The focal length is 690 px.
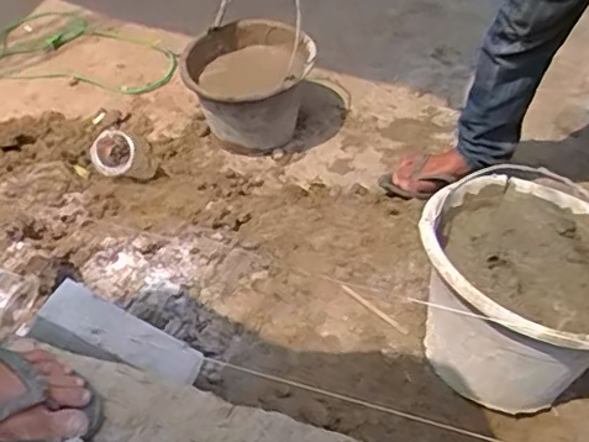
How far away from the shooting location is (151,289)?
96.2 cm

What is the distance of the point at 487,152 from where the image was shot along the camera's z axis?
133.5 centimetres

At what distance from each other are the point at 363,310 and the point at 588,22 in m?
1.140

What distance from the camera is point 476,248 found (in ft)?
2.983

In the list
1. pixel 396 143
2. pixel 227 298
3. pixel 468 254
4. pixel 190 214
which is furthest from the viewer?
pixel 396 143

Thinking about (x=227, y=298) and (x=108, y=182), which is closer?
(x=227, y=298)

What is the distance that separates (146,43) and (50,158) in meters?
0.510

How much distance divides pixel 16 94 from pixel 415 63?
0.998 metres

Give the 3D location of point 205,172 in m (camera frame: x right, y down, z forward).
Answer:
(-0.192, -0.105, 1.499)

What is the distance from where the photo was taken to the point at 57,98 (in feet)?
5.468

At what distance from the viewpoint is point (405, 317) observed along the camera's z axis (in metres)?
1.027

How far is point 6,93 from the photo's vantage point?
5.605 feet

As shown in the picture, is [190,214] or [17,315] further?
[190,214]

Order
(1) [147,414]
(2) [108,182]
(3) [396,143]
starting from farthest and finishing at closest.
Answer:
1. (3) [396,143]
2. (2) [108,182]
3. (1) [147,414]

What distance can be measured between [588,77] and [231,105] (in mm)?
906

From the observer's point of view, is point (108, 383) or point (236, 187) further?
point (236, 187)

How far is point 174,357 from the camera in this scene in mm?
829

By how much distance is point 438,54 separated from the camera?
1.730 m

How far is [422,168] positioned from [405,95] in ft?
1.061

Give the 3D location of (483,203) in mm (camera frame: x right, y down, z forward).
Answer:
(259, -25, 937)

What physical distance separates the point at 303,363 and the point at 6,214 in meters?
0.596

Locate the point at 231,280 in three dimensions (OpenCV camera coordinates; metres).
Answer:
(-0.093, 0.088, 1.021)

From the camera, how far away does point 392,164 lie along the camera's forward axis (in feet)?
4.978
